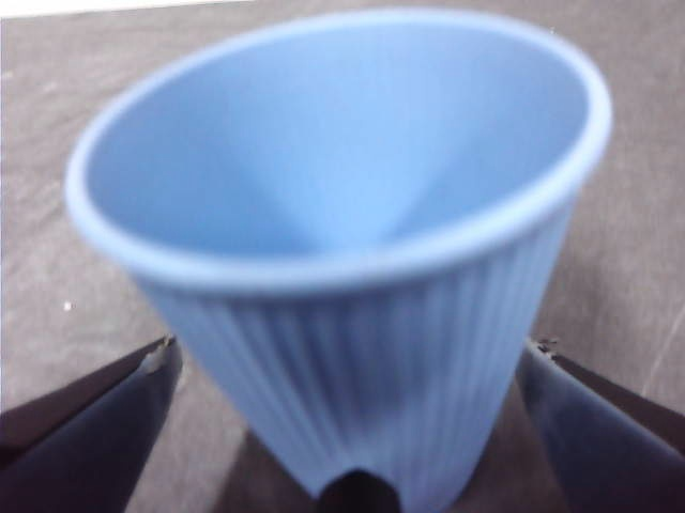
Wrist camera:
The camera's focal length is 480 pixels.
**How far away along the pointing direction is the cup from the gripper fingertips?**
1.4 cm along the approach axis.

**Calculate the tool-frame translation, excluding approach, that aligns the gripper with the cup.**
Shift 0.4 cm to the left and 4.0 cm up.

